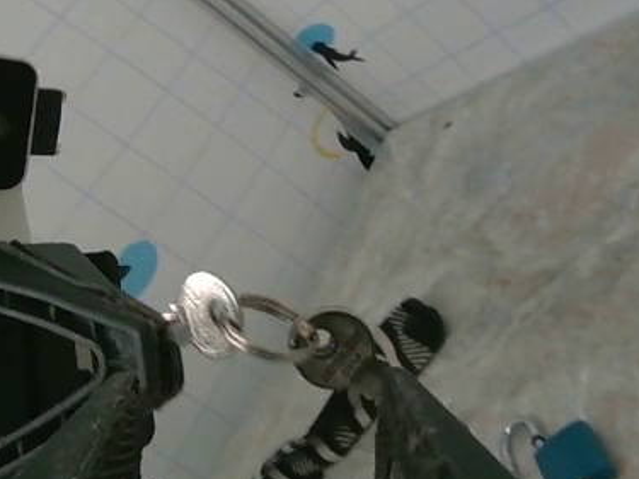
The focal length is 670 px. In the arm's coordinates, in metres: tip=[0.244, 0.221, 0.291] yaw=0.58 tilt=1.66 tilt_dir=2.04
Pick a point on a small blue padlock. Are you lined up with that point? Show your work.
Small blue padlock: at (576, 467)
Where the gripper would land if lowered vertically: below the picture
Gap right in the picture ≈ -0.057 m
Gap up in the picture ≈ 0.212 m
Picture right, in the arm's axes = (cos(yaw), sin(yaw)) = (cos(0.58), sin(0.58)) = (0.836, 0.548)
Picture up, in the arm's axes = (-sin(yaw), cos(yaw)) = (-0.548, 0.836)
Move = gap right * picture right + gap up * picture up = -0.057 * (0.836, 0.548) + 0.212 * (-0.548, 0.836) = (-0.164, 0.146) m
Goal = tip + move = (0.244, 0.221) + (-0.164, 0.146) = (0.080, 0.367) m
Length of the move = sqrt((-0.164)^2 + 0.146^2) = 0.220 m
Lined up (within 0.02 m)? 0.220 >= 0.02, so no
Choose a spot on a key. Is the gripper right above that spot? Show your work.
Key: at (207, 305)
Where the gripper would land if lowered vertically: below the picture
Gap right in the picture ≈ -0.011 m
Gap up in the picture ≈ 0.038 m
Picture right, in the arm's axes = (cos(yaw), sin(yaw)) = (cos(0.58), sin(0.58)) = (0.836, 0.548)
Picture up, in the arm's axes = (-sin(yaw), cos(yaw)) = (-0.548, 0.836)
Move = gap right * picture right + gap up * picture up = -0.011 * (0.836, 0.548) + 0.038 * (-0.548, 0.836) = (-0.030, 0.026) m
Goal = tip + move = (0.244, 0.221) + (-0.030, 0.026) = (0.214, 0.247) m
Length of the move = sqrt((-0.030)^2 + 0.026^2) = 0.040 m
Lined up (within 0.02 m)? 0.040 >= 0.02, so no
